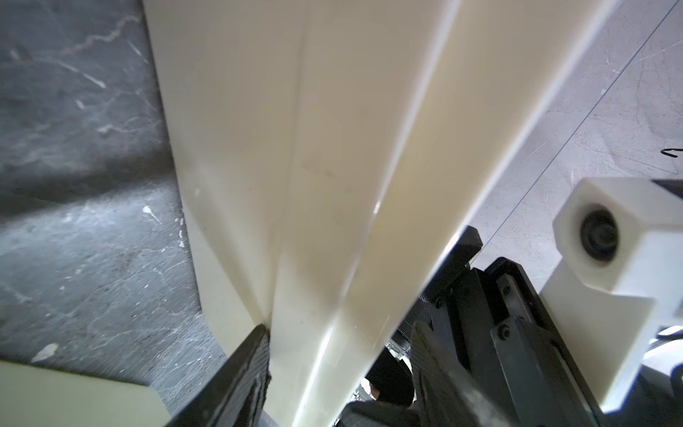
Question: Tell me how far into the scene the spot at pixel (175, 173) sits, measured from the camera. [inches] Just the number.
Answer: 3.8

Question: Tell me how far into the scene the spot at pixel (233, 356) sits, measured from the camera. [inches] Just the number.
Answer: 3.1

Question: Tell me how far into the scene the spot at pixel (186, 296) sits, measured from the camera. [inches] Just the number.
Answer: 5.3

